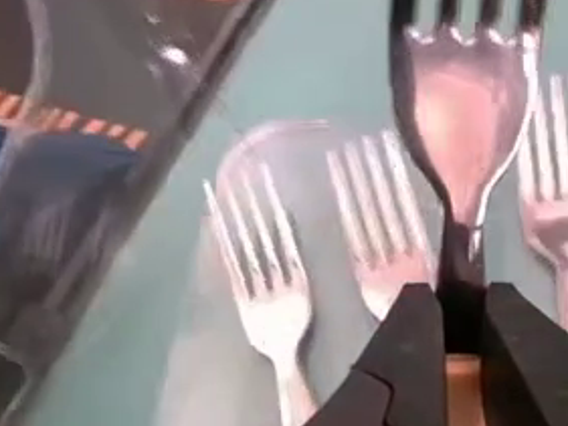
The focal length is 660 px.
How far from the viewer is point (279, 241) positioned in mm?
240

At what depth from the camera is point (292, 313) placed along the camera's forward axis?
0.22 meters

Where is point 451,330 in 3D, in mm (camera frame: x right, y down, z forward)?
(24, 17, 90)

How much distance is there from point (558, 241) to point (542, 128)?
0.05 m

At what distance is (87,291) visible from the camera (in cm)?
24.9

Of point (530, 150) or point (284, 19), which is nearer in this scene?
point (530, 150)

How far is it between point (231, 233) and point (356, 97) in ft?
0.24

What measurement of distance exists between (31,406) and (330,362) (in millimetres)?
99

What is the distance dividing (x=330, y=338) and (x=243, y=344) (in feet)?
0.10

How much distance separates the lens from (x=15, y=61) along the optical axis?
1.62m

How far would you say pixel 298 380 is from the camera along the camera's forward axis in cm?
20.9

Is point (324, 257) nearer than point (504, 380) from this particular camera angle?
No

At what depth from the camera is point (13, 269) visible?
234 millimetres

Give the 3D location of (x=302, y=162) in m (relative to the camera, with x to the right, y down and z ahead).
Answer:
(0.008, -0.019, 0.256)

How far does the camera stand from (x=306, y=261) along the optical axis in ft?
0.76

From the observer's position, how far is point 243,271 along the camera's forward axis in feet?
0.78

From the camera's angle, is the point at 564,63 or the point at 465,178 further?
the point at 564,63

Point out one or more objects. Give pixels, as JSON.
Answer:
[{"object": "orange-handled fork", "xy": [459, 85]}]
